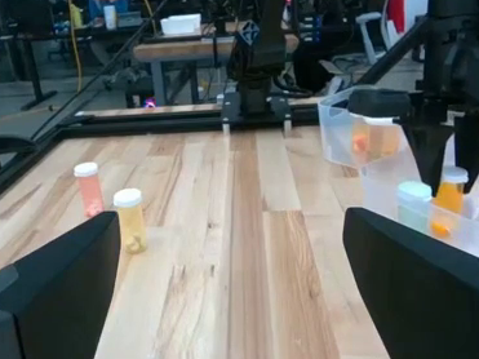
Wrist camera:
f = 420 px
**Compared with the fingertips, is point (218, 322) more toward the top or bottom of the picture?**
Point (218, 322) is closer to the bottom edge than the fingertips.

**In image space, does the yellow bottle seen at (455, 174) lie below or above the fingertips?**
In the photo, the yellow bottle seen at (455, 174) is above the fingertips.

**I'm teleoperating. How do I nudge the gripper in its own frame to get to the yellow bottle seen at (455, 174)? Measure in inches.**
Measured from the fingertips in the end effector's frame, the yellow bottle seen at (455, 174) lies 8.9 inches to the right, 3.5 inches down and 9.8 inches forward.

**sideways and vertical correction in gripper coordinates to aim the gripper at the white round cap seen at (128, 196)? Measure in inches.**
It's 2.9 inches to the left and 4.8 inches down in the gripper's frame.

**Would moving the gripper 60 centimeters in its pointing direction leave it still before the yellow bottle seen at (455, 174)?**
Nope.

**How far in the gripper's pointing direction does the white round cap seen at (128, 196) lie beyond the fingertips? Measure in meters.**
0.273 meters from the fingertips.

